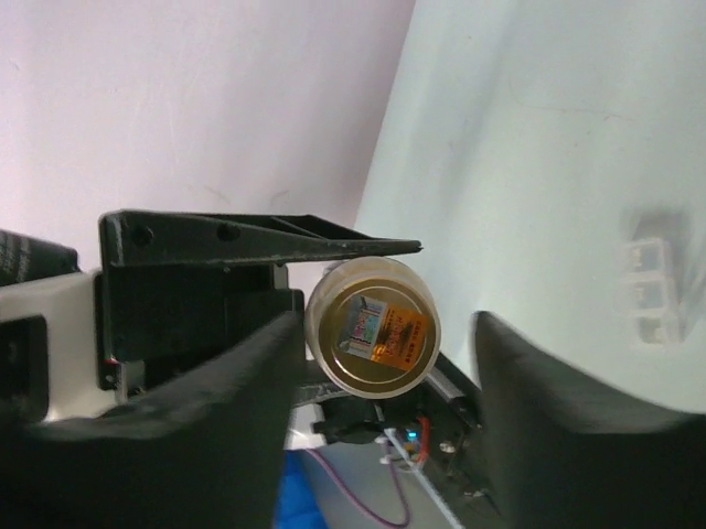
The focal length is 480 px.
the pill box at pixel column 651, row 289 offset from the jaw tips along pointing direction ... 5.8 in
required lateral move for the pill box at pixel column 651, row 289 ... right
